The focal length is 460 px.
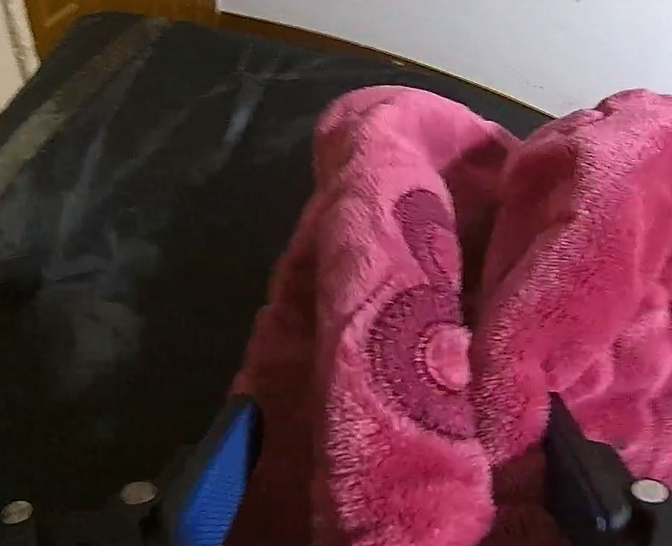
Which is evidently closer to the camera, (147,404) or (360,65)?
(147,404)

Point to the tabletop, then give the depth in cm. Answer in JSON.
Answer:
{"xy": [104, 229], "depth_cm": 29.4}

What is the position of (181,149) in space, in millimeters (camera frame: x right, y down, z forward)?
(-122, -96, 341)

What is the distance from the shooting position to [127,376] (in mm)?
243

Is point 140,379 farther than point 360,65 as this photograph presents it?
No

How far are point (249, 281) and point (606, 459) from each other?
0.239 meters

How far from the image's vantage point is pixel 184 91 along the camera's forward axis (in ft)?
1.251

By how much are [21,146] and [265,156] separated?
0.749 ft

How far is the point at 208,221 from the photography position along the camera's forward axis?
30.7cm

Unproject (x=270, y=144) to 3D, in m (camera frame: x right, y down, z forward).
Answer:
(-0.052, -0.100, 0.352)

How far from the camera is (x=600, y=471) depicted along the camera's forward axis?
69 mm

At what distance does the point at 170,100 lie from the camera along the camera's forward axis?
14.69 inches

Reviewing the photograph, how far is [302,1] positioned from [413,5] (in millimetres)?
398

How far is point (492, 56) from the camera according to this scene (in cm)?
135.3

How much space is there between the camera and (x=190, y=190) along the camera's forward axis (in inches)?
12.57

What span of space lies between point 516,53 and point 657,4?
0.509m

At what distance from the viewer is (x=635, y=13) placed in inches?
40.32

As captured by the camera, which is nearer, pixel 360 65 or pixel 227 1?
pixel 360 65
